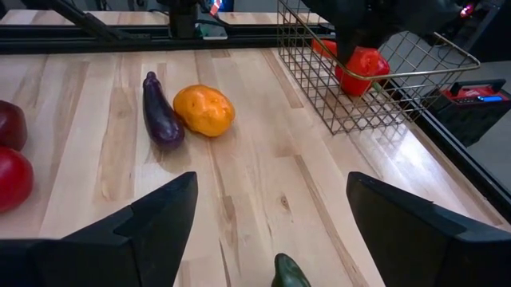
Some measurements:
<question>So if I just push forward from here, do I pass within 3 cm of the pumpkin?
A: Yes B: No</question>
<answer>B</answer>
